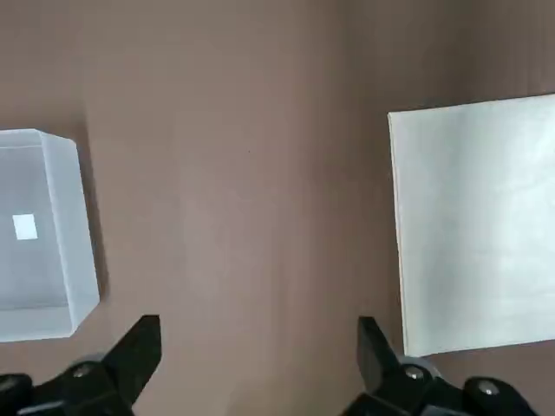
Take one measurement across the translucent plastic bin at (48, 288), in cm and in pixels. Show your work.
Actual span ≈ 31.3 cm
Edges: (49, 134), (49, 337)
Span in pixels = 337 - 134 = 203 px
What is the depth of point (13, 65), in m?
0.56
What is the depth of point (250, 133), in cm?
58.6
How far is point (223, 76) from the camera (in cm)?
57.1
